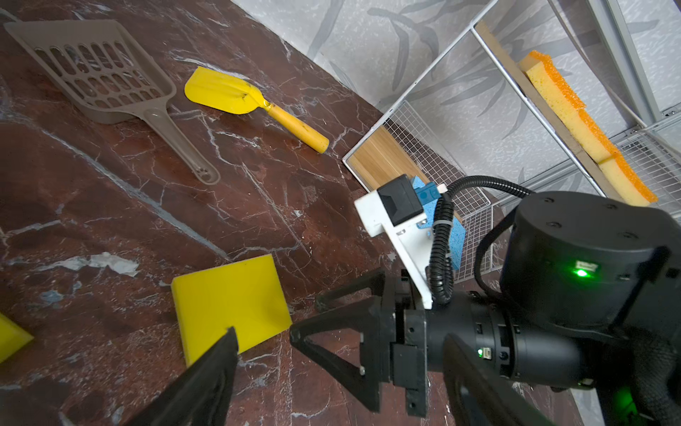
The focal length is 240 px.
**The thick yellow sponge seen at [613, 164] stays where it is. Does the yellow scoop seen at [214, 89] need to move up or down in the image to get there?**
down

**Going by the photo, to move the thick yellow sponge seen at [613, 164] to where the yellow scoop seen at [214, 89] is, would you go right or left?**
left

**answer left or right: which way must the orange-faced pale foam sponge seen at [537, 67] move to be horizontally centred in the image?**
left

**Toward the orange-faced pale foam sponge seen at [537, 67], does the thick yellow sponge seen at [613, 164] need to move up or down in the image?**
up

